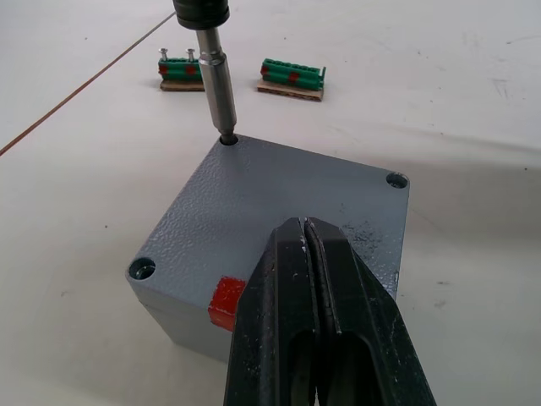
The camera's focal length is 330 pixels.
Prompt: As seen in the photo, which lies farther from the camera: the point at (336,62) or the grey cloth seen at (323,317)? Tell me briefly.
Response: I don't see any grey cloth in this image.

